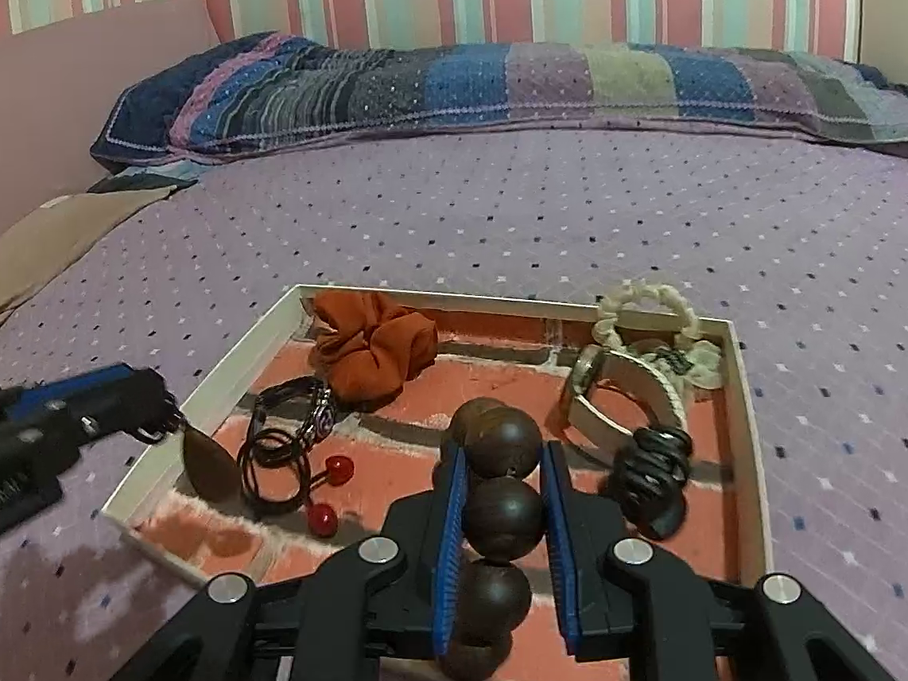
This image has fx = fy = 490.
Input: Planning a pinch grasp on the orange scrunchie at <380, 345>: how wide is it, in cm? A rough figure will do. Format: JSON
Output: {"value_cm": 8}
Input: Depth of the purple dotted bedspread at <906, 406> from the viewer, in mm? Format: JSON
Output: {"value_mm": 258}
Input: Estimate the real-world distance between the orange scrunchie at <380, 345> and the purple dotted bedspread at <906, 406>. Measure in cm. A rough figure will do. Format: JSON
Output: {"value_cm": 37}
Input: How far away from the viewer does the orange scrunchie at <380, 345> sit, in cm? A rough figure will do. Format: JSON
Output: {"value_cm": 30}
